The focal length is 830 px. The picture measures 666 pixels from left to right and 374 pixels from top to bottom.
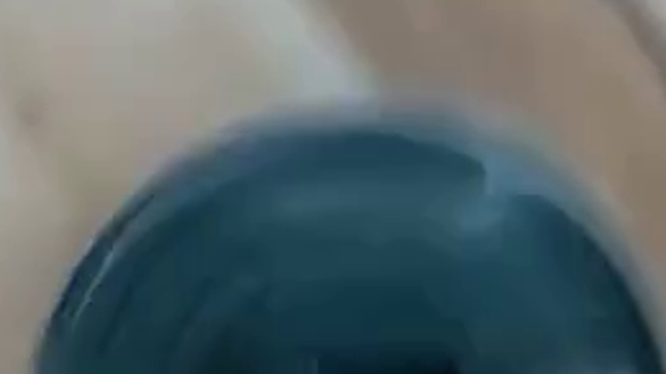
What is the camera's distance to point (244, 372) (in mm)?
108

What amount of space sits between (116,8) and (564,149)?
76mm

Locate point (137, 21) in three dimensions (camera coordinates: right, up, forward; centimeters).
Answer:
(-3.2, 2.6, 13.6)

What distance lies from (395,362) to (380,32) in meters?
0.056

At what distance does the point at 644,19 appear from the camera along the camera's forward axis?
0.137m

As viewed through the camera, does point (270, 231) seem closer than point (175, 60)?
Yes

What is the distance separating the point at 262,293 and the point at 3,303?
0.056 m

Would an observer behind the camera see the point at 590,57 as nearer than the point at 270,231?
No

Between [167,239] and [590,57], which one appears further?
[590,57]

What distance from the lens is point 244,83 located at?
137 mm

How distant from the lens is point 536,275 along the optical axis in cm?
11.2

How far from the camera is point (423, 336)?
0.357 feet

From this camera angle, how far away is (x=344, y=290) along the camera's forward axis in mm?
109

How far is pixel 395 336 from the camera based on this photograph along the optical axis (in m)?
0.109

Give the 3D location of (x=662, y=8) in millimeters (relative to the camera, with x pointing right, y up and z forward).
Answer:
(53, 28, 137)

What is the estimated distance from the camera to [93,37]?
13.6 cm

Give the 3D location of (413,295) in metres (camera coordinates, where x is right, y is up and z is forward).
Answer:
(0.011, -0.014, 0.109)

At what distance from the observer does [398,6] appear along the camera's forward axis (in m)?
0.136

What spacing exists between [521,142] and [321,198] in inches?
1.75
